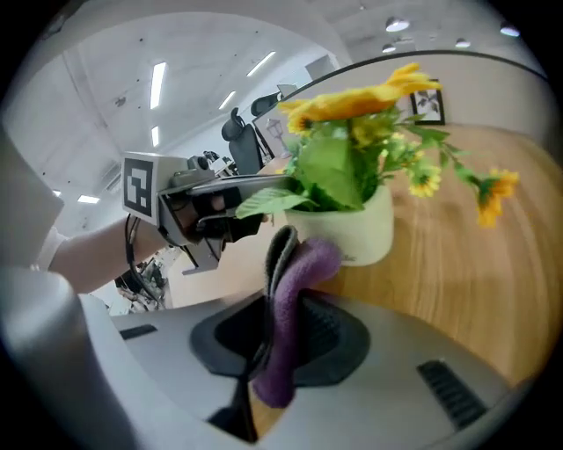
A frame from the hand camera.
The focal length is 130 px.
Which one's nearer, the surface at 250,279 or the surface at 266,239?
the surface at 250,279

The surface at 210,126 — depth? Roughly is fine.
4.34 m

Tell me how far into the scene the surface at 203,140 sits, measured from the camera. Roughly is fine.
4.42 m

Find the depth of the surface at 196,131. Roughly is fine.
4.14 m

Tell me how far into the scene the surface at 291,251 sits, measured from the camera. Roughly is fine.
0.10 m

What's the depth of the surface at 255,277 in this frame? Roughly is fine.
0.19 m

